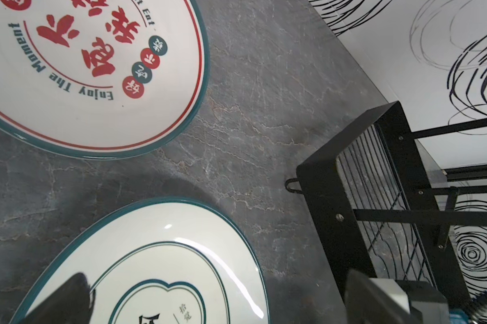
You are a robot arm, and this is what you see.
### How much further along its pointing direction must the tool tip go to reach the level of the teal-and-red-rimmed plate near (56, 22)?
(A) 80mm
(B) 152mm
(B)

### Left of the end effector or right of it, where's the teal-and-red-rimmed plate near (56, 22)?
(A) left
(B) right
(A)

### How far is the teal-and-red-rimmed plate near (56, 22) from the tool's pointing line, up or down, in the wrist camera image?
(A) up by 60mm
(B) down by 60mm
(A)

